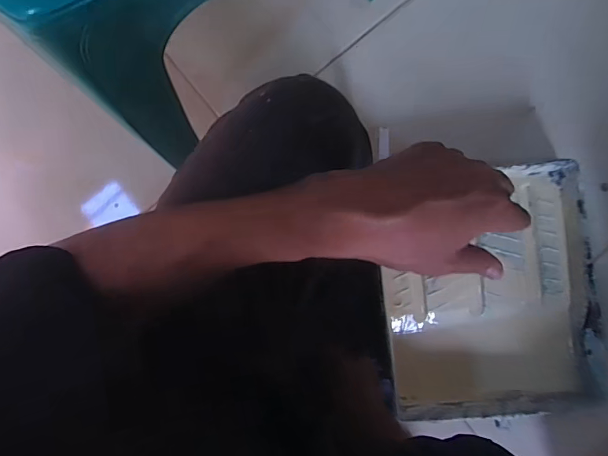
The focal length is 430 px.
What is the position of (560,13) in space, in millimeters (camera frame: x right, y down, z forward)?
(543, -454, 920)

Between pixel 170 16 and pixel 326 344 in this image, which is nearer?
pixel 170 16

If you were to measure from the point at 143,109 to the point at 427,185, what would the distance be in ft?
0.922

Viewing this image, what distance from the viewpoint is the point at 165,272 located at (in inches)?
10.73

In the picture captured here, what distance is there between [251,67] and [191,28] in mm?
109

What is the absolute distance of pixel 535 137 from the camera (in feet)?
2.243

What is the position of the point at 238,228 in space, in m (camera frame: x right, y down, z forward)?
(-0.039, 0.000, 0.252)

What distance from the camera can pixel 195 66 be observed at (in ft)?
2.226

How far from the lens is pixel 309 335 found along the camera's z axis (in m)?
0.532

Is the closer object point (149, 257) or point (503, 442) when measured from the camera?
point (149, 257)

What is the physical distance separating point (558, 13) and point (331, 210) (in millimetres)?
974

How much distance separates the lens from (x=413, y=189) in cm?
23.2

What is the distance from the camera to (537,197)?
0.618 metres

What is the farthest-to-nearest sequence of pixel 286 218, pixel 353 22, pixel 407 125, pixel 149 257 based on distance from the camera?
pixel 407 125, pixel 353 22, pixel 149 257, pixel 286 218

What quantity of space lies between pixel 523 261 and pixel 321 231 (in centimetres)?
47.6

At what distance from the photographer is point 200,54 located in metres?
0.670

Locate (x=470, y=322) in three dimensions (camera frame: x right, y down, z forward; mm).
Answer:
(239, 136, 621)

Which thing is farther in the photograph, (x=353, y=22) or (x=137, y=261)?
(x=353, y=22)

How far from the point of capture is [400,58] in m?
0.834

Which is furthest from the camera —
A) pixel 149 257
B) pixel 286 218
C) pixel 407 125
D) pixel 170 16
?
pixel 407 125

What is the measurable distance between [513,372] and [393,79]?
1.865 feet

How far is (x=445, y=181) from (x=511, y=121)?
22.96 inches

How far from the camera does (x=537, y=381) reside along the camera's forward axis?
1.926 feet
